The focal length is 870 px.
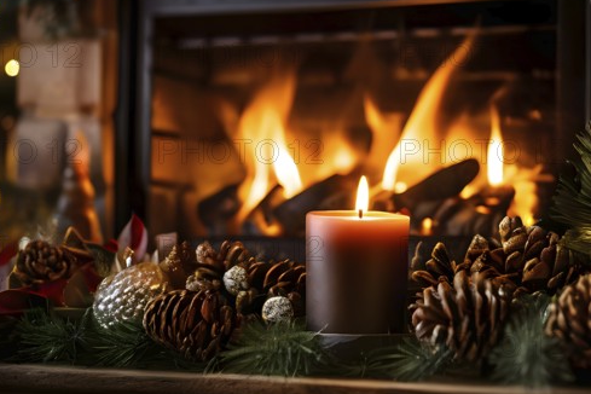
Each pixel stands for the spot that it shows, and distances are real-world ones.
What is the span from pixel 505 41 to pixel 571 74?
0.54ft

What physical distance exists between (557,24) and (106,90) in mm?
766

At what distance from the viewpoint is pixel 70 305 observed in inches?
38.2

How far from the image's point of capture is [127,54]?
153cm

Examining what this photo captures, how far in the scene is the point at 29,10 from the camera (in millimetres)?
1532

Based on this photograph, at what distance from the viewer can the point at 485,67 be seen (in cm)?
150

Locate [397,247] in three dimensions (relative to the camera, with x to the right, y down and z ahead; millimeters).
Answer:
(97, 48, 831)

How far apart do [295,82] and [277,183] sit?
191mm

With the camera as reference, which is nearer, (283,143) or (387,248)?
(387,248)

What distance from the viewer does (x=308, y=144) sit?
160 cm

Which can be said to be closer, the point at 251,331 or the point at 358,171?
the point at 251,331

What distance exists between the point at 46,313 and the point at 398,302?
377 millimetres

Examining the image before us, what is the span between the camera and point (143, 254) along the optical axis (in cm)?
104

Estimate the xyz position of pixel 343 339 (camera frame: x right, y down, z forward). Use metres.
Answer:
(0.05, 0.13, 0.81)

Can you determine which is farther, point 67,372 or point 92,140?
point 92,140

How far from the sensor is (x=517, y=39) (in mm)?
1447

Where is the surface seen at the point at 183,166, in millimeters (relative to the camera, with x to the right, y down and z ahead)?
(-212, -58, 1628)

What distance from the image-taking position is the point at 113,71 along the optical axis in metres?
1.53

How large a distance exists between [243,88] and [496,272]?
850 millimetres

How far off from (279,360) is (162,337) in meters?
0.12

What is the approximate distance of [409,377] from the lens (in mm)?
755
